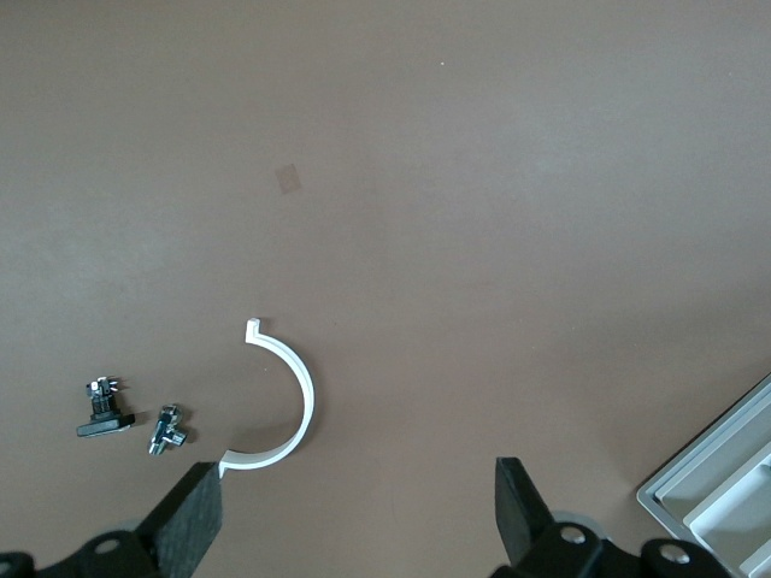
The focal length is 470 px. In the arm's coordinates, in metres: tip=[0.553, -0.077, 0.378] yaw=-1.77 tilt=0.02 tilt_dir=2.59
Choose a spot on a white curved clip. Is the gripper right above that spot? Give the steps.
White curved clip: pixel (309, 396)
Where the gripper would land: (383, 310)
Gap right in the picture ≈ -0.088 m
Gap up in the picture ≈ -0.097 m
Picture right, in the arm's axes = (cos(yaw), sin(yaw)) = (cos(-1.77), sin(-1.77)) = (-0.198, -0.980)
Picture up, in the arm's axes = (-sin(yaw), cos(yaw)) = (0.980, -0.198)
Move = gap right × picture right + gap up × picture up = -0.088 × (-0.198, -0.980) + (-0.097) × (0.980, -0.198) = (-0.078, 0.105) m
New position = tip + move = (0.553, -0.077) + (-0.078, 0.105) = (0.475, 0.028) m
Length of the move = √((-0.078)² + 0.105²) = 0.131 m
Lined up (within 0.02 m)? 0.131 ≥ 0.02, so no
